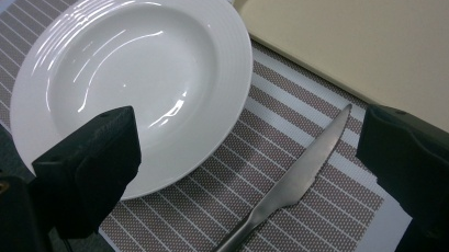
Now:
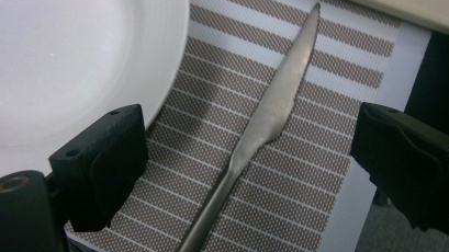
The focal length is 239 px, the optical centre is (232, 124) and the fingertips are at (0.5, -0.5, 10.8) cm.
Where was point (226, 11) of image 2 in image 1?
[276, 95]
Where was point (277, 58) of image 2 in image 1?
[308, 139]
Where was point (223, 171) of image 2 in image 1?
[242, 220]
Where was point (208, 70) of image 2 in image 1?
[250, 135]
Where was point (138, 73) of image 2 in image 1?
[200, 126]
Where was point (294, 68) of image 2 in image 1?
[320, 151]
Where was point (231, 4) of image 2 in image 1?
[280, 90]
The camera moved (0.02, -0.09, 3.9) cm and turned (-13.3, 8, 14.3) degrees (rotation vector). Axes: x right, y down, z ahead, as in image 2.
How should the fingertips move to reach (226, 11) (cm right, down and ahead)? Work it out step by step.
Same point in image 1: (276, 95)
Lens distortion: small
Corrected for the turn = (276, 95) rotated by (13.3, -8, -14.3) degrees = (228, 31)
Shift in y = 31 - 11 = 20 px
Pixels from centre = 31 - 124 = -93 px
Depth = (focal length * move down - pixels from centre * move ahead) / shift = (239 * (-0.09) - (-93) * 3.9) / 20 = (-21.51 - (-362.7)) / 20 = 341.19 / 20 = 17.1 cm
Right of the camera = (x - centre x) * depth / focal length = (226 - 232) * 17.1 / 239 = -0.4 cm
Down from the camera = (y - centre y) * depth / focal length = (11 - 124) * 17.1 / 239 = -8.1 cm
From the fingertips = (right, down, depth) - fingertips = (-0.4, -8.1, 17.1) - (0.5, -0.5, 10.8) = (-0.9, -7.6, 6.3) cm
Between the fingers? no
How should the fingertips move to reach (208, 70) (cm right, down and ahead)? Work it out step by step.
Same point in image 1: (250, 135)
Lens distortion: small
Corrected for the turn = (250, 135) rotated by (13.3, -8, -14.3) degrees = (212, 79)
Shift in y = 79 - 70 = 9 px, too small to triangulate
Estimated depth ~ 16.5 cm
Right of the camera = (x - centre x) * depth / focal length = (208 - 232) * 16.5 / 239 = -1.7 cm
Down from the camera = (y - centre y) * depth / focal length = (70 - 124) * 16.5 / 239 = -3.7 cm
From the fingertips = (right, down, depth) - fingertips = (-1.7, -3.7, 16.5) - (0.5, -0.5, 10.8) = (-2.2, -3.2, 5.7) cm
Between the fingers? no
